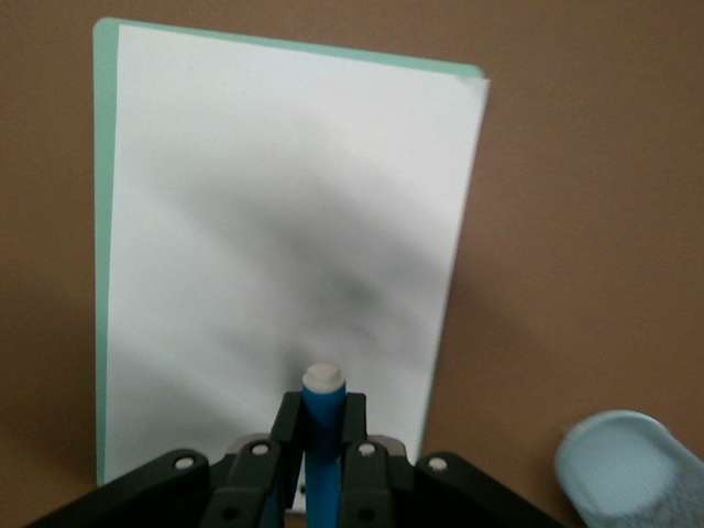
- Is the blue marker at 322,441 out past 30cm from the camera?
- no
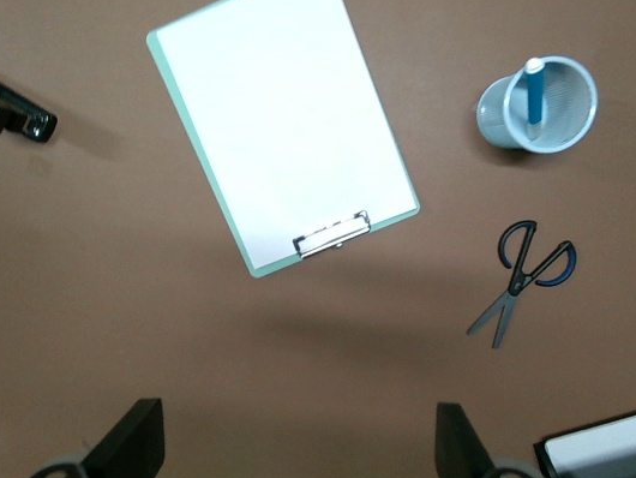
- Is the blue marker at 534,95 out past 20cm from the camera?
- yes
